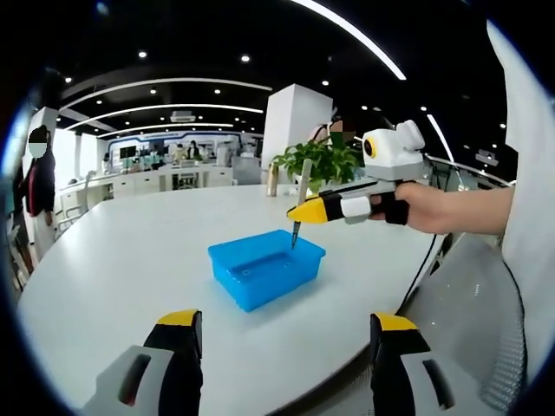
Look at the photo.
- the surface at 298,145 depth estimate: 76.6cm
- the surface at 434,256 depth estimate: 40.8cm
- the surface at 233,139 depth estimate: 475.5cm
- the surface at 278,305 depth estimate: 25.1cm
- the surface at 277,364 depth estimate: 15.8cm
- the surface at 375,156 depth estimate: 19.9cm
